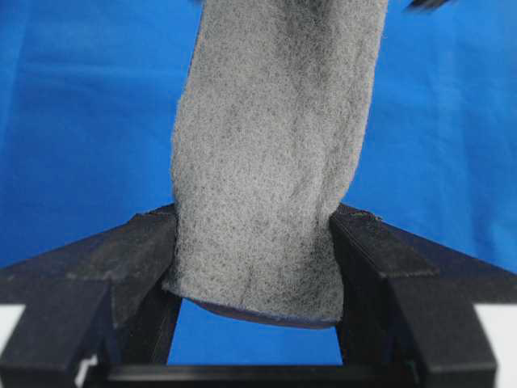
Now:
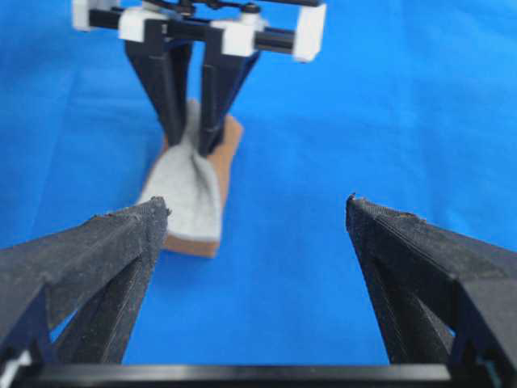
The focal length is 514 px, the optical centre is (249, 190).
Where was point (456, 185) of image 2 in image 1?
[504, 189]
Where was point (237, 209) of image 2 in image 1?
hidden
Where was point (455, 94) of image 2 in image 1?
[510, 65]
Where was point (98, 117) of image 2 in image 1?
[63, 89]
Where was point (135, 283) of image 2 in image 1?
on the gripper
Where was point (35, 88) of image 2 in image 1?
out of view
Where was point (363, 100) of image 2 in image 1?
[394, 71]
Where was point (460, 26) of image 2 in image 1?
out of view
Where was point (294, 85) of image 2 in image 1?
hidden
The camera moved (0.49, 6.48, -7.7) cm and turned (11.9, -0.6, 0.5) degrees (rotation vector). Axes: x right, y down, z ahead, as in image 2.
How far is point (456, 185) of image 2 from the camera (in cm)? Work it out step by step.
Match in image 1: (504, 189)
Lens distortion: small
Corrected for the turn = (504, 189) rotated by (-11.9, 0.6, -0.5) degrees = (517, 295)
Parallax in y = 295 - 185 = 110 px
Pixels from centre = 295 - 190 = 105 px
Depth = (focal length · move down - pixels from centre · move ahead) / parallax = (514 · 6.48 - 105 · (-7.7)) / 110 = (3330.72 - (-808.5)) / 110 = 4139.22 / 110 = 37.6 cm
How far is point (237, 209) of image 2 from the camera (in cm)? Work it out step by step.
Match in image 1: hidden, so can't triangulate
Depth by eye ≈ 37.5 cm
